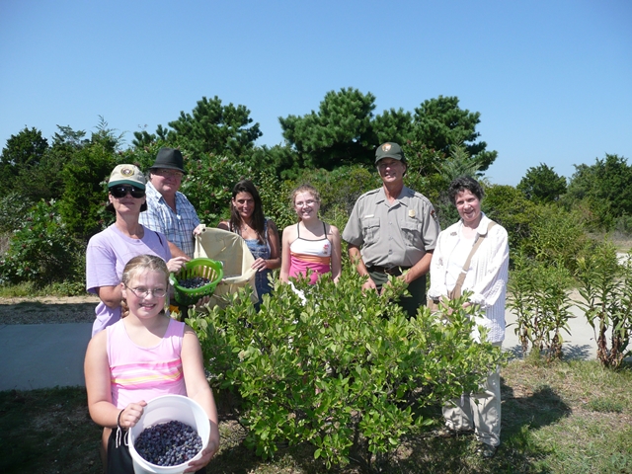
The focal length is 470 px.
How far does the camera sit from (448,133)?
17.7 m

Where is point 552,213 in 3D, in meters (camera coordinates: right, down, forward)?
(5.30, -0.52, 10.62)

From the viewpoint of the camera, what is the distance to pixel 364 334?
2.32m

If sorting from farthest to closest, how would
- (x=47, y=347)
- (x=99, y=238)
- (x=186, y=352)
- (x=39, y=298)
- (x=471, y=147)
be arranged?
(x=471, y=147) > (x=39, y=298) > (x=47, y=347) > (x=99, y=238) > (x=186, y=352)

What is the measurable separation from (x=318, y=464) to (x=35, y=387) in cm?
287

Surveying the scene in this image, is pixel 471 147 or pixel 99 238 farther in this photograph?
pixel 471 147

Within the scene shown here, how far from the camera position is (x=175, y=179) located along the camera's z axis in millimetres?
3471

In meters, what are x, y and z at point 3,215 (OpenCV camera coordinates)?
(-7.51, -0.51, 11.38)

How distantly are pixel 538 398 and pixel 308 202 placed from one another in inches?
105

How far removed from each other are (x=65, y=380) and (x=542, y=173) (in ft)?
103

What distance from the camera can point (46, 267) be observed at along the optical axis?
8.63 metres

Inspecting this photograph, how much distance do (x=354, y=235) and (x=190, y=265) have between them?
1599 millimetres

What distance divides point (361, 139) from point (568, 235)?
32.1 feet

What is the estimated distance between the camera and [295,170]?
1770cm

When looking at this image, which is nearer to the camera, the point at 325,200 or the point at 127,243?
the point at 127,243

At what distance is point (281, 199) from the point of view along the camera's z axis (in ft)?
32.2

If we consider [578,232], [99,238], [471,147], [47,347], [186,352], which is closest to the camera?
[186,352]

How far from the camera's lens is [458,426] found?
347cm

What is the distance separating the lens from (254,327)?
8.18ft

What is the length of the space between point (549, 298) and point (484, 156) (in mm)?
15088

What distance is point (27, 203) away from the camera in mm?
15930

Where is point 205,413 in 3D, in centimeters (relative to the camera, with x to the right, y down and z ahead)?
(-44, 71, 190)

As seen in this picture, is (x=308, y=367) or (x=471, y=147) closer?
(x=308, y=367)
